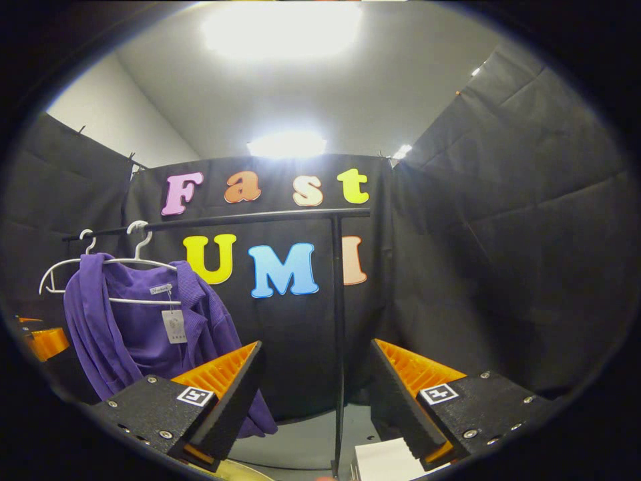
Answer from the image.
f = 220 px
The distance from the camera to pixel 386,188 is 53 in.
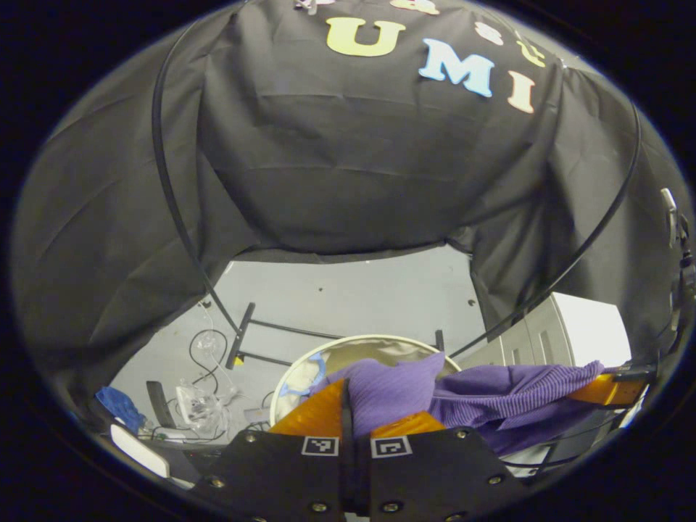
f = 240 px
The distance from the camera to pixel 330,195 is 39 in.
